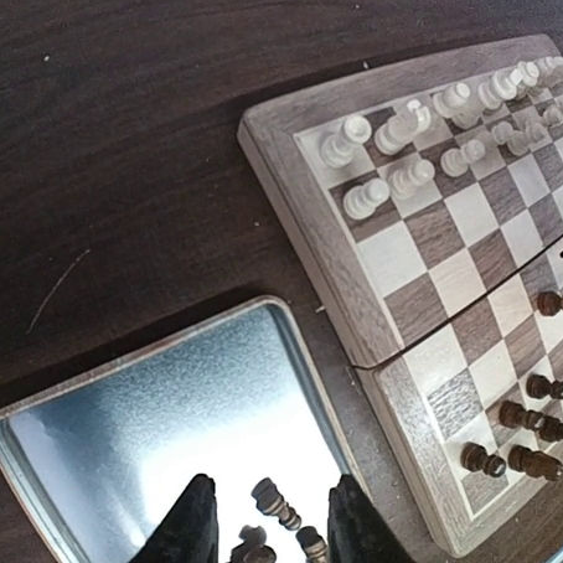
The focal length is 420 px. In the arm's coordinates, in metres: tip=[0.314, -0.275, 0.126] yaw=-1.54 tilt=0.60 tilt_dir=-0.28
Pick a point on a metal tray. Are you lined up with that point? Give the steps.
Metal tray: at (223, 401)
Where the gripper would land, going straight down: (228, 412)
Error right in the image ≈ -0.003 m
Error up in the image ≈ 0.006 m
Image right, in the arm's axes = (cos(yaw), sin(yaw)) = (cos(-1.54), sin(-1.54)) = (0.031, -1.000)
Image up, in the arm's axes = (-sin(yaw), cos(yaw)) = (1.000, 0.031)
Move = error right × image right + error up × image up = -0.003 × (0.031, -1.000) + 0.006 × (1.000, 0.031) = (0.006, 0.003) m
Target = tip + move = (0.314, -0.275) + (0.006, 0.003) = (0.320, -0.272) m
Length of the move = √(0.006² + 0.003²) = 0.007 m
Lined up (within 0.02 m)? 0.007 < 0.02, so yes
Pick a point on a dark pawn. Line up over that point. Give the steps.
Dark pawn: at (476, 460)
Where the gripper would land, going straight down: (228, 412)
Error right in the image ≈ 0.129 m
Error up in the image ≈ -0.032 m
Image right, in the arm's axes = (cos(yaw), sin(yaw)) = (cos(-1.54), sin(-1.54)) = (0.031, -1.000)
Image up, in the arm's axes = (-sin(yaw), cos(yaw)) = (1.000, 0.031)
Move = error right × image right + error up × image up = 0.129 × (0.031, -1.000) + (-0.032) × (1.000, 0.031) = (-0.028, -0.130) m
Target = tip + move = (0.314, -0.275) + (-0.028, -0.130) = (0.286, -0.405) m
Length of the move = √((-0.028)² + (-0.130)²) = 0.133 m
Lined up to begin with (within 0.02 m)? 0.133 ≥ 0.02, so no
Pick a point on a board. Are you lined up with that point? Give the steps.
Board: at (394, 272)
Where the gripper would land, going straight down: (228, 412)
Error right in the image ≈ 0.080 m
Error up in the image ≈ 0.071 m
Image right, in the arm's axes = (cos(yaw), sin(yaw)) = (cos(-1.54), sin(-1.54)) = (0.031, -1.000)
Image up, in the arm's axes = (-sin(yaw), cos(yaw)) = (1.000, 0.031)
Move = error right × image right + error up × image up = 0.080 × (0.031, -1.000) + 0.071 × (1.000, 0.031) = (0.073, -0.078) m
Target = tip + move = (0.314, -0.275) + (0.073, -0.078) = (0.387, -0.353) m
Length of the move = √(0.073² + (-0.078)²) = 0.107 m
Lined up (within 0.02 m)? 0.107 ≥ 0.02, so no
